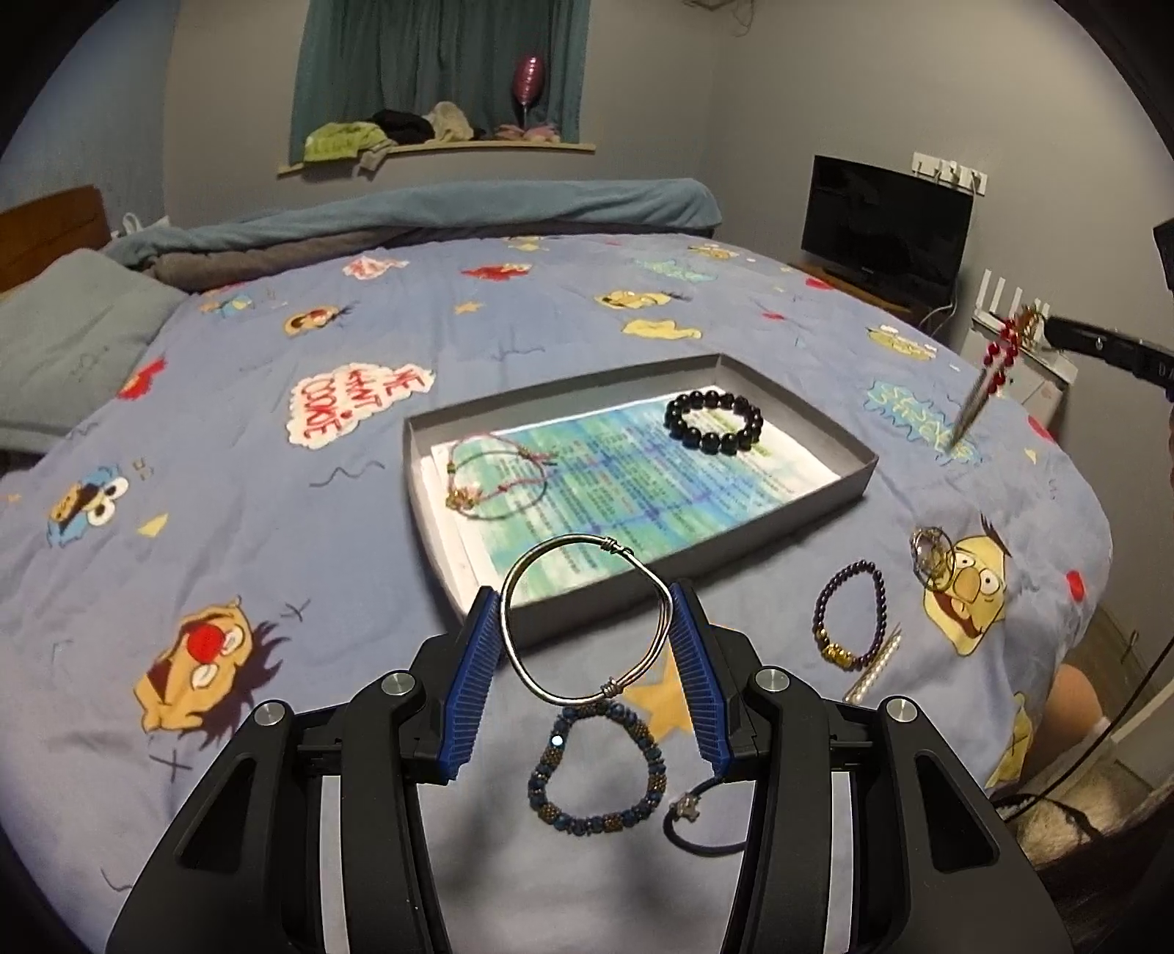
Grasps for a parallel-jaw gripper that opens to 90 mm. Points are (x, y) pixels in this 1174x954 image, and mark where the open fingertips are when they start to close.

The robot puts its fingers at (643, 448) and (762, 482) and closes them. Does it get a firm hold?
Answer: No

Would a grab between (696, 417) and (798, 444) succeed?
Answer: No

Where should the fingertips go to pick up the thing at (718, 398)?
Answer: [[661, 410], [765, 437]]

